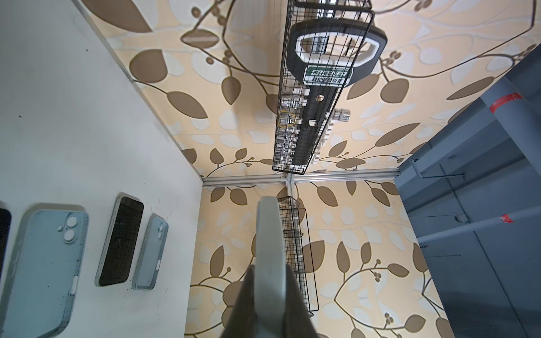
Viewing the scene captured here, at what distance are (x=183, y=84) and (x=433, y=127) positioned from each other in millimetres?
824

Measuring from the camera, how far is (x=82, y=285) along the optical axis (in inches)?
11.42

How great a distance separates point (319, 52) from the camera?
0.263 metres

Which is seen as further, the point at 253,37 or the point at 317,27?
the point at 253,37

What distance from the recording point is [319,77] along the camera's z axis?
0.955ft

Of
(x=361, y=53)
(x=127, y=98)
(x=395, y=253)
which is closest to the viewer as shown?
(x=361, y=53)

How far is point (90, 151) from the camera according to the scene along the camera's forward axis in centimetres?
31.2

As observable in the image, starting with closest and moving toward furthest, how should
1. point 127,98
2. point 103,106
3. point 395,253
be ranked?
point 103,106
point 127,98
point 395,253

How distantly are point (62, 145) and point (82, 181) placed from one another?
56 mm

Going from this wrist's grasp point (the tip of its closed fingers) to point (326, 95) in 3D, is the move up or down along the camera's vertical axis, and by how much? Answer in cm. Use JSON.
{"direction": "up", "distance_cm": 16.9}

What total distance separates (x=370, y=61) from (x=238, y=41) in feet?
0.876

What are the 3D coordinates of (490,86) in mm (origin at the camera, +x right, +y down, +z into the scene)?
(624, -220, 532)

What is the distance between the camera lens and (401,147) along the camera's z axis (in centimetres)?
77.0

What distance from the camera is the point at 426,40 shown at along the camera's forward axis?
41.6 cm

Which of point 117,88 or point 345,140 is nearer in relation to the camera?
point 117,88

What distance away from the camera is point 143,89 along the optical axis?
0.476 m

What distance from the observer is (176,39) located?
384mm

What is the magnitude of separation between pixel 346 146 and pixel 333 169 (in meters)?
0.181

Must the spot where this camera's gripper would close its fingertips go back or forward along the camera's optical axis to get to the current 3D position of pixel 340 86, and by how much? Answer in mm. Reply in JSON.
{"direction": "forward", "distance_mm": 210}

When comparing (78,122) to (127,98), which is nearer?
(78,122)

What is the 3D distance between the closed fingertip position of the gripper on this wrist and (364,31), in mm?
280

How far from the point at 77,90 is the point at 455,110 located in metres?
0.956

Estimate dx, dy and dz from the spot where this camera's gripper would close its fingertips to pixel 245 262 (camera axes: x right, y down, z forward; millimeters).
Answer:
(-101, 307, 680)

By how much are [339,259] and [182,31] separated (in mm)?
853

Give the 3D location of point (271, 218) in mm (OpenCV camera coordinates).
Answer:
(1, 20, 81)

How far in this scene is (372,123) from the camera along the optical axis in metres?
0.638

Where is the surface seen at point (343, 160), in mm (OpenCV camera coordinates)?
(325, -38, 836)
